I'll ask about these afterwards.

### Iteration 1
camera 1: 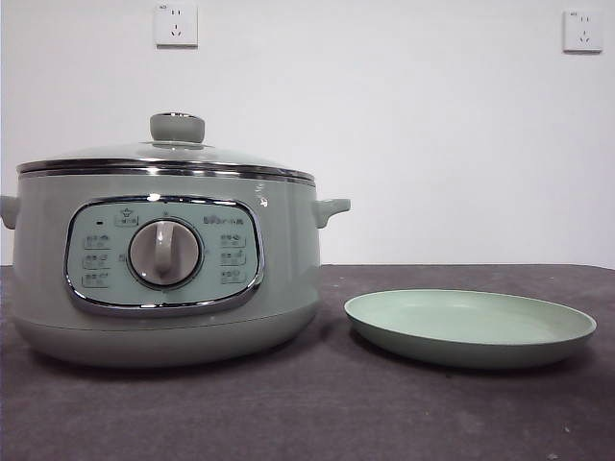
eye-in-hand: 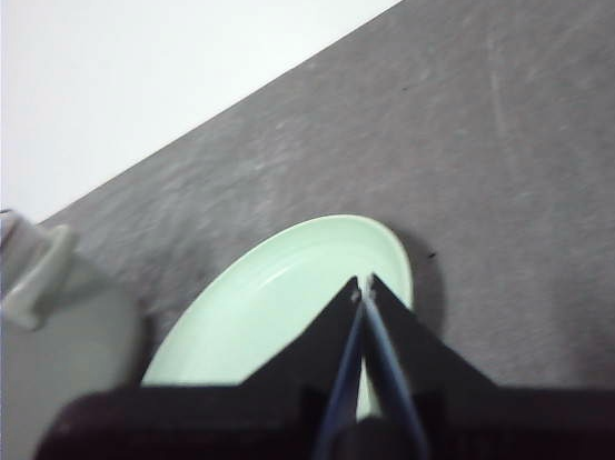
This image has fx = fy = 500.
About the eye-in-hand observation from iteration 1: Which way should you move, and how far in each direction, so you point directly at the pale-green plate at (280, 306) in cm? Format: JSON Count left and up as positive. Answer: {"left_cm": 5.9, "up_cm": -12.9}

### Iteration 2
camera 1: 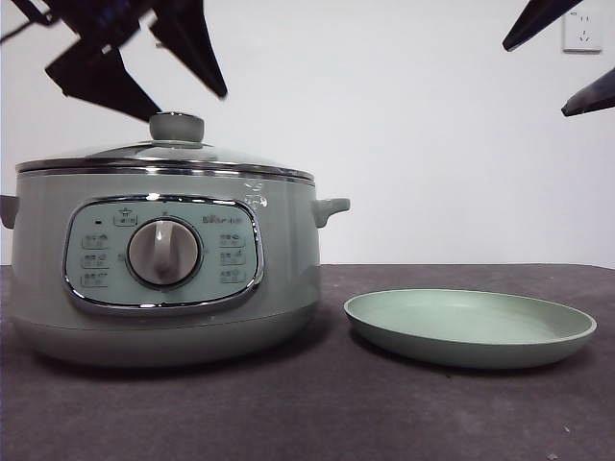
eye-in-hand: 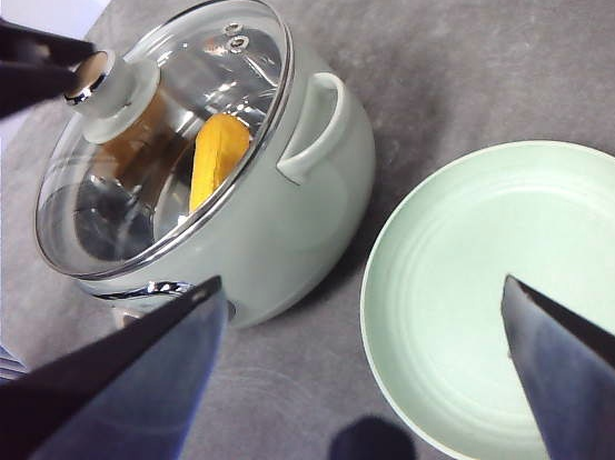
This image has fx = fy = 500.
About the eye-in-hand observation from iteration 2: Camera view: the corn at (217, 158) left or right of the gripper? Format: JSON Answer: {"result": "left"}
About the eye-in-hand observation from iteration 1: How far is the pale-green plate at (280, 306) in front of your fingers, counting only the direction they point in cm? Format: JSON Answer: {"result_cm": 18.3}
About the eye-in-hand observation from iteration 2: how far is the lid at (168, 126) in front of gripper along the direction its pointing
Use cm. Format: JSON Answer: {"result_cm": 32.2}
